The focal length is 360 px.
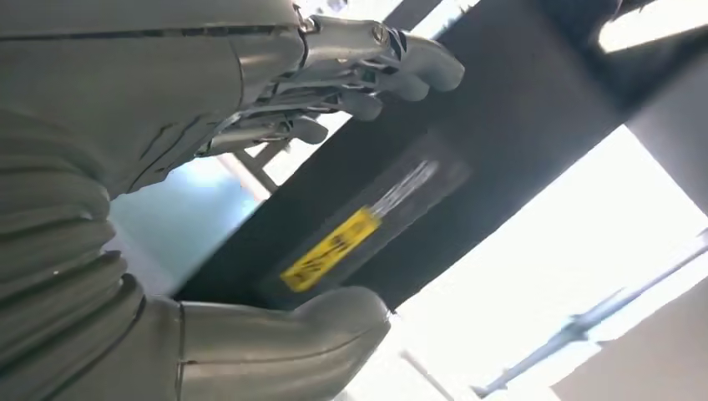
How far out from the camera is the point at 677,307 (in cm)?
114.1

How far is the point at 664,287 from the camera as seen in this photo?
3.794 feet

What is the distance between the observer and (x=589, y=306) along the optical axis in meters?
1.221

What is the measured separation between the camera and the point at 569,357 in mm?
1206

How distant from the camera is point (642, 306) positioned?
3.823ft

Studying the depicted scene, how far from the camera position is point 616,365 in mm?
1171

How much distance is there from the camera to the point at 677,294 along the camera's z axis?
1.145 m

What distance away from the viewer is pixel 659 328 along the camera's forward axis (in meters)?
1.147
